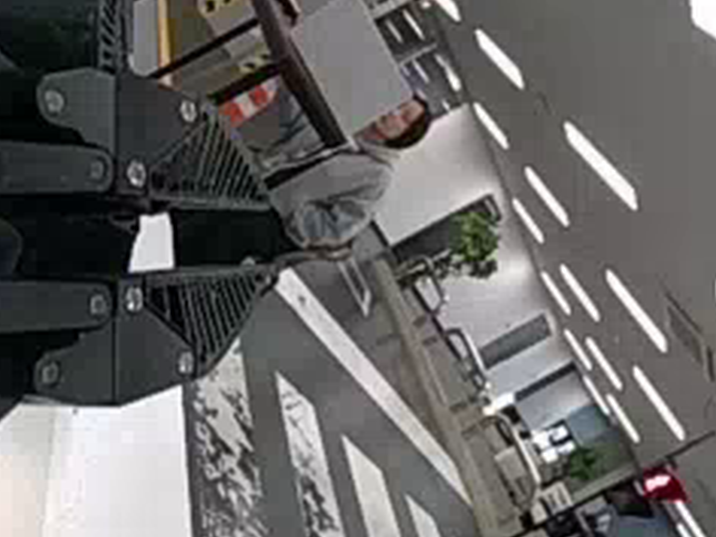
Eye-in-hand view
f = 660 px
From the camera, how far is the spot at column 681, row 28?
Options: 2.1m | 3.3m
3.3m
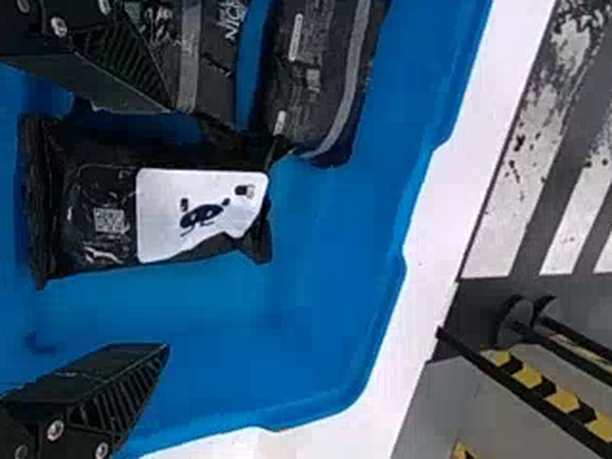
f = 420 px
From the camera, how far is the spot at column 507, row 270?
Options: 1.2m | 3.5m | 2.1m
2.1m
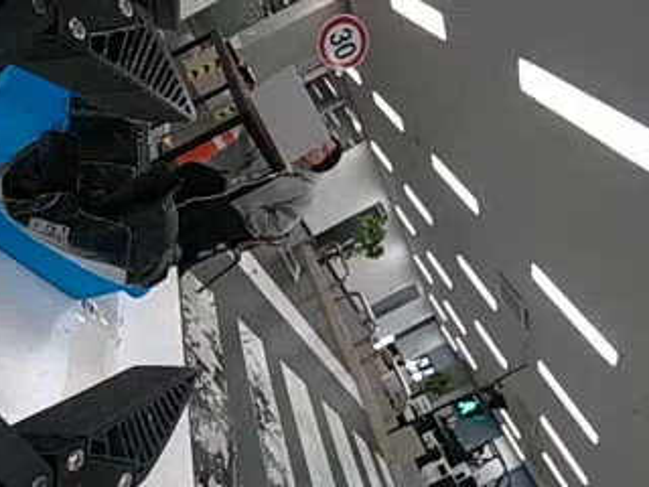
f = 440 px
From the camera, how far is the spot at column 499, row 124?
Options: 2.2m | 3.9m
3.9m
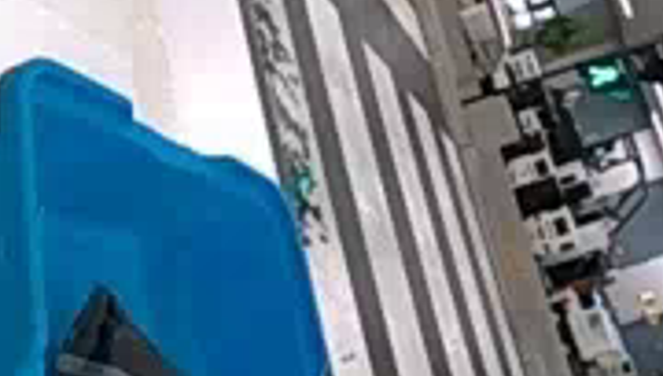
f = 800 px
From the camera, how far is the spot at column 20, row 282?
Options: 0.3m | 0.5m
0.3m
